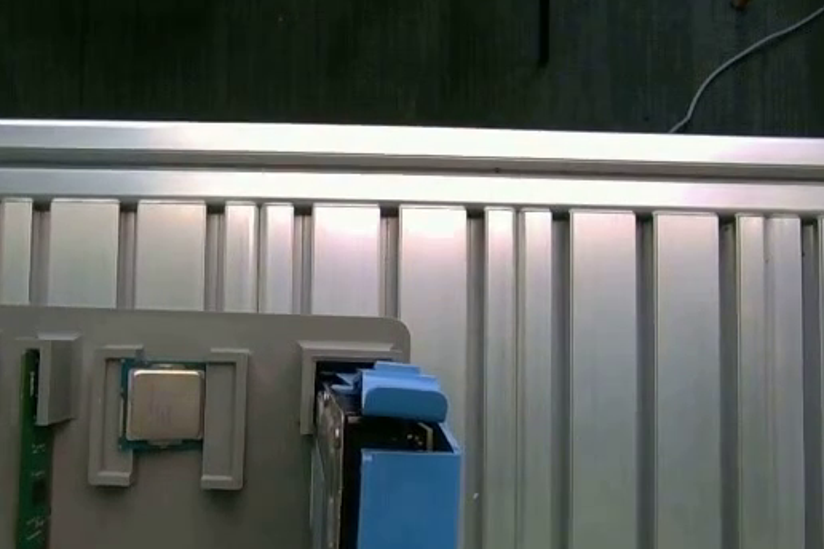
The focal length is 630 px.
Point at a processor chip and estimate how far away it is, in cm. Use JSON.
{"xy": [165, 406], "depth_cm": 26.2}
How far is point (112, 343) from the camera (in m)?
0.27
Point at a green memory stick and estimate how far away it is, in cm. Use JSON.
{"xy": [31, 506], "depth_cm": 25.1}
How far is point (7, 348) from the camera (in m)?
0.27
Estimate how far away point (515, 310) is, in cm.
28.6
